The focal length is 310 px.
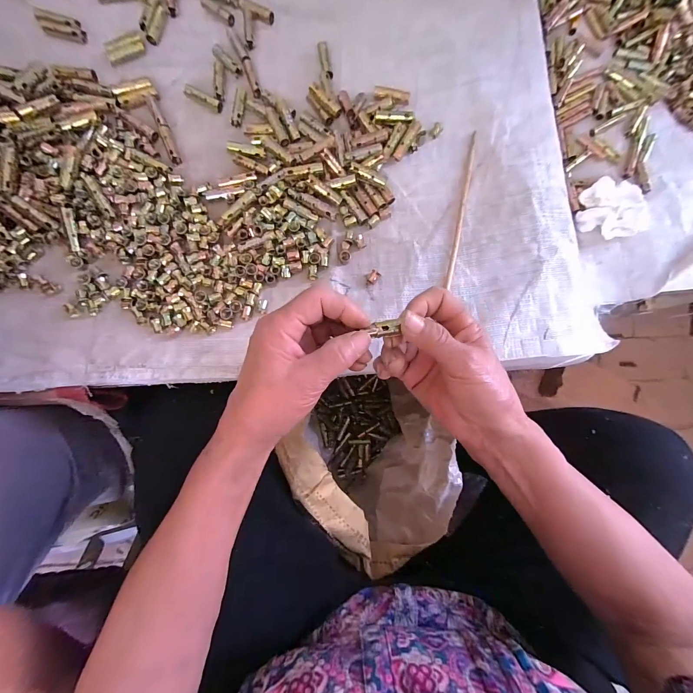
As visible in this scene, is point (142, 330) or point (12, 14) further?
point (12, 14)

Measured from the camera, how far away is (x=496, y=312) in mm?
307

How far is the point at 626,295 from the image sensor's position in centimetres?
34.3

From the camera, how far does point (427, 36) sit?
0.36 metres

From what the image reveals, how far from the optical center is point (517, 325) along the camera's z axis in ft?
0.99

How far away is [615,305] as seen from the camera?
34.2 centimetres

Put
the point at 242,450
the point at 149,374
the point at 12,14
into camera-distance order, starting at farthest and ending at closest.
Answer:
the point at 12,14 > the point at 149,374 > the point at 242,450

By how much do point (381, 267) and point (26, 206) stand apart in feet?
1.17

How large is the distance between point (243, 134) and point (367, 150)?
0.14 metres

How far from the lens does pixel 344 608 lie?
310 mm

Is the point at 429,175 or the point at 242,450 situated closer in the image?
the point at 242,450

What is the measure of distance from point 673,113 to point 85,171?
0.66 metres

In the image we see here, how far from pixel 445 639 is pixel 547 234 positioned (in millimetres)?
376

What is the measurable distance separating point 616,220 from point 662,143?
113 millimetres

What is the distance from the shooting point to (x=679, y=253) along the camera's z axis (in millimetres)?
331

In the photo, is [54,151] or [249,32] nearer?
[54,151]

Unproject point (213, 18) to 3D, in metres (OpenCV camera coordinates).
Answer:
(-0.154, -0.378, 0.359)

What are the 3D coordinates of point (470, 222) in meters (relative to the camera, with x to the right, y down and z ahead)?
(0.130, -0.130, 0.327)

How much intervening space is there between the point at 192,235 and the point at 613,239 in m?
0.46

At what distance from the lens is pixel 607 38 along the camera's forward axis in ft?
1.25

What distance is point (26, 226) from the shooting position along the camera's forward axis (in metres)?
0.31

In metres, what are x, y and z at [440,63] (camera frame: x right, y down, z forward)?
(0.107, -0.322, 0.354)

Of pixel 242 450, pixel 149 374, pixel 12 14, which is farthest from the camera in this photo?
pixel 12 14
